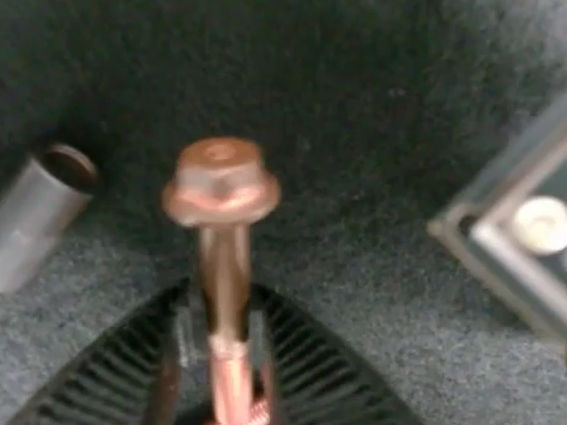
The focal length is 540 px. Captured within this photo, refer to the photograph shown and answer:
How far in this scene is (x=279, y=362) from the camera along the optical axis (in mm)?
101

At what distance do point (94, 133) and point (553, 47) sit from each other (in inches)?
3.99

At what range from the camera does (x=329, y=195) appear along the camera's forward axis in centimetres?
13.9

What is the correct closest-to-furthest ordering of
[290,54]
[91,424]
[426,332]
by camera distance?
1. [91,424]
2. [290,54]
3. [426,332]

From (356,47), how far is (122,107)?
52 millimetres

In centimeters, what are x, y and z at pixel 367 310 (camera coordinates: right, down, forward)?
(2.5, 2.9, 16.1)

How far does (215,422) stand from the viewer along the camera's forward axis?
15.7 centimetres

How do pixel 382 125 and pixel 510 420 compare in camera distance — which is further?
pixel 510 420

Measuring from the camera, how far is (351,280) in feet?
0.509

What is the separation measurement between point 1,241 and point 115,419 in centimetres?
6.3

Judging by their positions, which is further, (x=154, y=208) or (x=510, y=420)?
(x=510, y=420)

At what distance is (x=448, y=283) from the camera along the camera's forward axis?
15.7cm

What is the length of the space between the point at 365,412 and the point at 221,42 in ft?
0.255

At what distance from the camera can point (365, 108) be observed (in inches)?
4.93

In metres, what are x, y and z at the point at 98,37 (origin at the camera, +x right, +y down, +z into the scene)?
(-0.038, -0.036, 0.110)

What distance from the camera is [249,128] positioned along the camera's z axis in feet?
0.415

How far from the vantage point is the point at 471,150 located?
5.23 inches

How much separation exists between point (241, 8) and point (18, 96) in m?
0.050

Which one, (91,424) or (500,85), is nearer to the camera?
(91,424)

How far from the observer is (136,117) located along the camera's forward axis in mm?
122

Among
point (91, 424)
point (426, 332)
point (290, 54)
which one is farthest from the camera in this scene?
point (426, 332)

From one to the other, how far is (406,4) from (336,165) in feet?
0.128

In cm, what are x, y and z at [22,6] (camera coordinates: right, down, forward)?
(-5.0, -4.0, 10.4)
